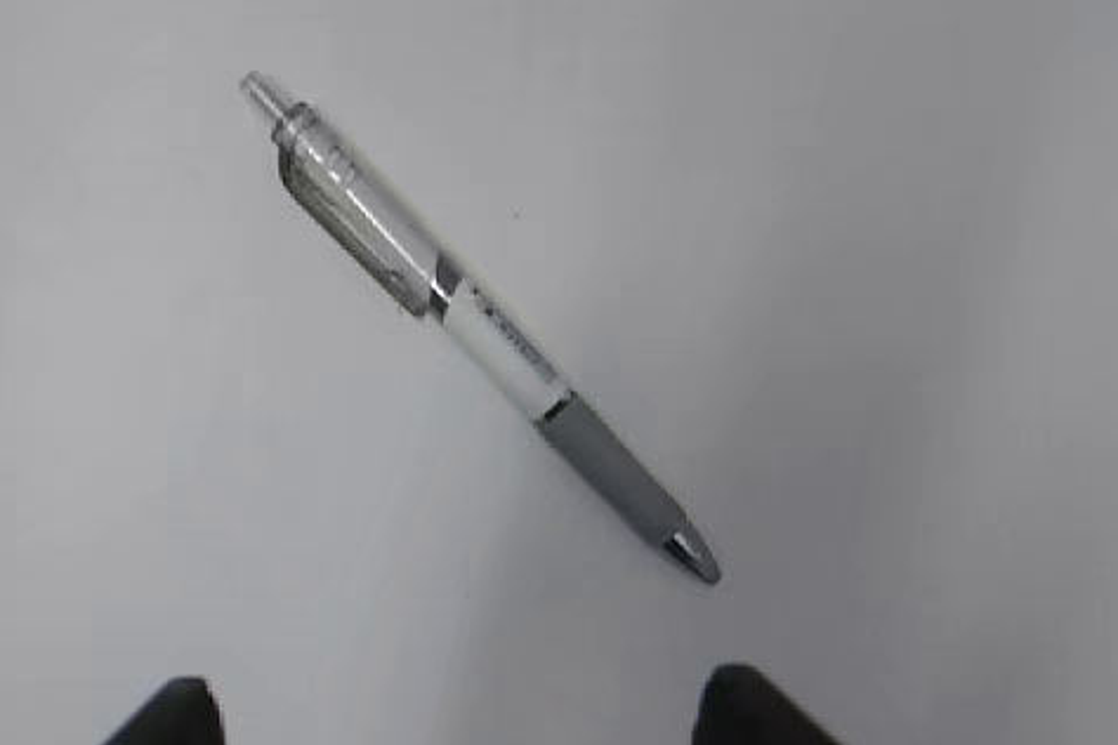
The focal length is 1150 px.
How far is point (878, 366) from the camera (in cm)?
25.9
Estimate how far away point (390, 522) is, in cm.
25.9
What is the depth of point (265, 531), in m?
0.258
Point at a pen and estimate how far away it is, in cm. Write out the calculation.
Position in the image: (484, 328)
Edges: (241, 87), (718, 578)
Size in pixels = sqrt((718 - 241)^2 + (578 - 87)^2) = 685 px
Actual size: about 14.8 cm
Depth = focal length * actual size / size in pixels = 1150 * 14.8 / 685 = 24.8 cm
